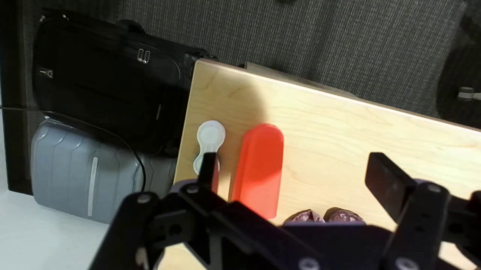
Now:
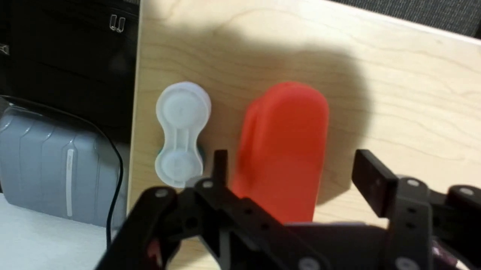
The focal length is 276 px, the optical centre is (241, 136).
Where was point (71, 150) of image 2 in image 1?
[96, 158]
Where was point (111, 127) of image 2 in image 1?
[132, 139]
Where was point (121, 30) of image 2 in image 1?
[146, 61]
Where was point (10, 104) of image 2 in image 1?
[46, 117]
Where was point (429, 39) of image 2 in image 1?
[339, 102]
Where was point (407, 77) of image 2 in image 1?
[330, 121]
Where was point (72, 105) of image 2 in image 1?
[101, 120]
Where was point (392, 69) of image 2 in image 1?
[322, 116]
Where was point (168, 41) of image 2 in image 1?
[205, 99]
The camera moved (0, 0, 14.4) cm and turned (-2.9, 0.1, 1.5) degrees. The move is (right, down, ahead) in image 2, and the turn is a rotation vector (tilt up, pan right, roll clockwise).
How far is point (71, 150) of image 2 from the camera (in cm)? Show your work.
Match in image 1: (96, 158)
Lens distortion: small
With the camera's turn undone = (96, 158) rotated by (2.9, -0.1, -1.5) degrees = (96, 148)
Parallax in x = 96 − 71 = 25 px
Pixels from centre = 96 − 241 = -145 px
Depth = (focal length × move right − pixels from centre × move ahead) / parallax = (276 × 0 − (-145) × 14.4) / 25 = (0 − (-2088)) / 25 = 2088 / 25 = 83.5 cm
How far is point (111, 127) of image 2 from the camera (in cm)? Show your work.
Match in image 1: (132, 139)
Lens distortion: small
With the camera's turn undone = (132, 139) rotated by (2.9, -0.1, -1.5) degrees = (131, 128)
Parallax in x = 131 − 111 = 20 px
Pixels from centre = 131 − 241 = -110 px
Depth = (focal length × move right − pixels from centre × move ahead) / parallax = (276 × 0 − (-110) × 14.4) / 20 = (0 − (-1584)) / 20 = 1584 / 20 = 79.2 cm
